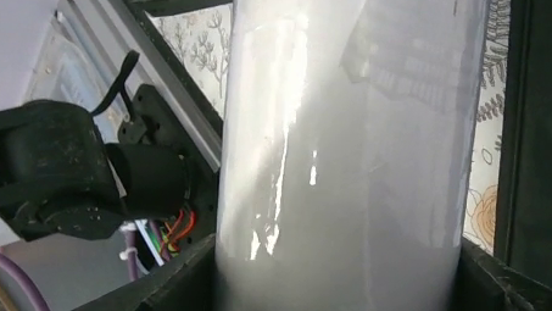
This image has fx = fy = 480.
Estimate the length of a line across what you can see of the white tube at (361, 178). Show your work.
Physical size ≈ 5.6 cm
Opposite edges: (223, 167), (465, 187)
Size in pixels = √((465 − 223)² + (187 − 167)²) = 243 px
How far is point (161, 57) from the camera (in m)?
0.440
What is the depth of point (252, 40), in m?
0.102
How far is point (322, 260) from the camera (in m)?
0.099
